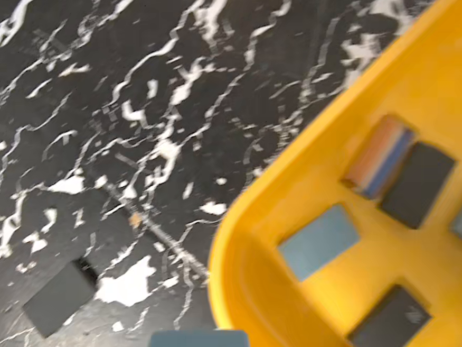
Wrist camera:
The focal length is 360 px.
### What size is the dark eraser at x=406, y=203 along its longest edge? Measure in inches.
Roughly 1.8 inches at its longest.

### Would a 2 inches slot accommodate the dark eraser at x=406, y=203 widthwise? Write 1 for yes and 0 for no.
1

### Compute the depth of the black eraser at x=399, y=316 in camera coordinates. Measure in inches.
Approximately 8.2 inches.

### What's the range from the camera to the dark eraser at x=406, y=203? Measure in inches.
8.2 inches, roughly.

